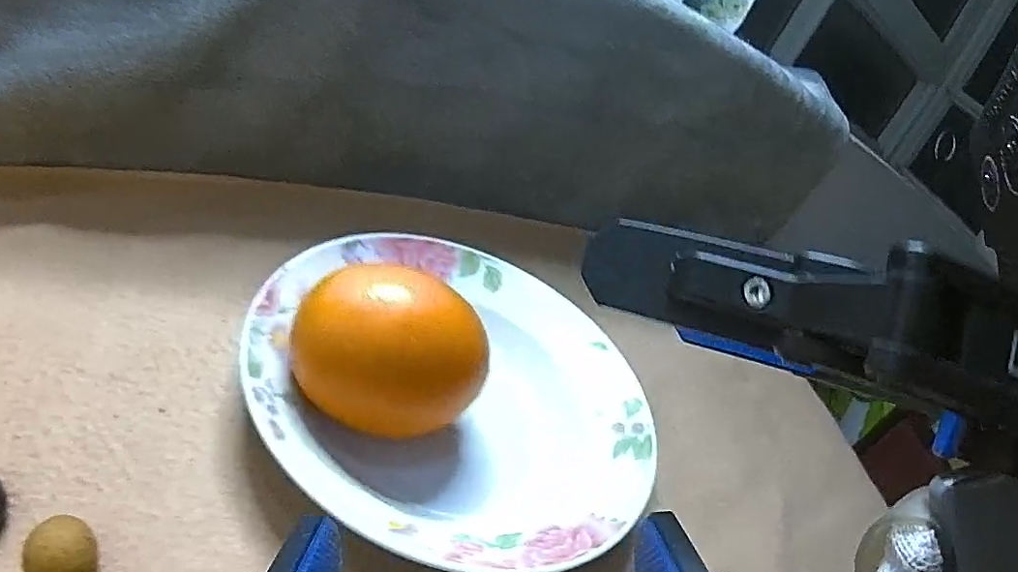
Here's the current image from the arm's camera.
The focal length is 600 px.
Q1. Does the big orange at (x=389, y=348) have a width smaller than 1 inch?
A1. No

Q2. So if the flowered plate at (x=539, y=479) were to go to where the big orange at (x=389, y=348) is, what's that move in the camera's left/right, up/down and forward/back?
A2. 2.1 inches left, 2.1 inches up, 2.2 inches back

